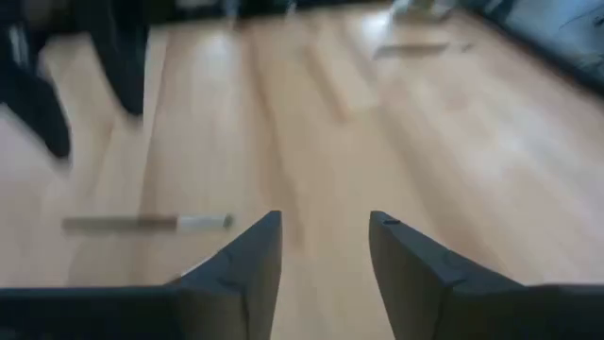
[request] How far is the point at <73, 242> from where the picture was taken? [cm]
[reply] ~25.9 cm
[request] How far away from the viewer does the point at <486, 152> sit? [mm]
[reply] ~316 mm
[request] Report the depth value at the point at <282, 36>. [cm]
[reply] ~51.1 cm
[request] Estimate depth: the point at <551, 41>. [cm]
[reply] ~43.9 cm
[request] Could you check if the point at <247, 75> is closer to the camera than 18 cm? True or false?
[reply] False
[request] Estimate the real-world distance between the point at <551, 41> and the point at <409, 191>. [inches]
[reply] ~14.5 in
